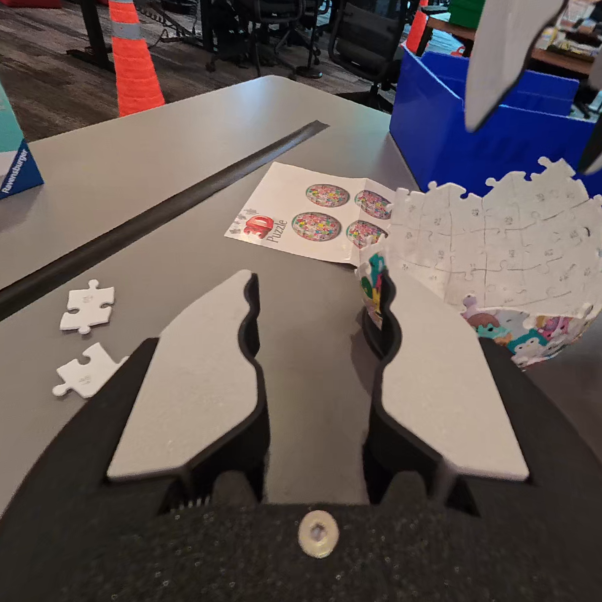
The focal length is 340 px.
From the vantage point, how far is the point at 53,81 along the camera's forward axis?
6.832 ft

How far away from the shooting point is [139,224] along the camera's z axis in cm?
28.2

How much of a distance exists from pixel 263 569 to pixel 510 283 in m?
0.232

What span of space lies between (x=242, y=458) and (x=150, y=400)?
2.4 centimetres

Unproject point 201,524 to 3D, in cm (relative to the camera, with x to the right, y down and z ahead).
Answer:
(-1.4, 3.3, 5.1)

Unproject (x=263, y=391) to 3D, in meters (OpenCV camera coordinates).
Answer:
(-0.008, 0.020, 0.077)

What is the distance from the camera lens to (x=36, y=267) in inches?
9.40

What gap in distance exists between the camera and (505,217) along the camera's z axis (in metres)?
0.217

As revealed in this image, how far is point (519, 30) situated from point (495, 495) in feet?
0.491

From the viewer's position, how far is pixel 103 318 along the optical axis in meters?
0.213

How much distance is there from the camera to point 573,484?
0.056 m

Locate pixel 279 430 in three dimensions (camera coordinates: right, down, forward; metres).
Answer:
(-0.010, 0.069, 0.181)

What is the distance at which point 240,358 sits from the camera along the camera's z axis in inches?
3.37

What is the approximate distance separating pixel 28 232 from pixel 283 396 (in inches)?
8.79

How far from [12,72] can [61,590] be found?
2940 mm

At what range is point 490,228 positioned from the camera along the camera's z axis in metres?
0.225

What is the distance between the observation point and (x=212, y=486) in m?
0.068
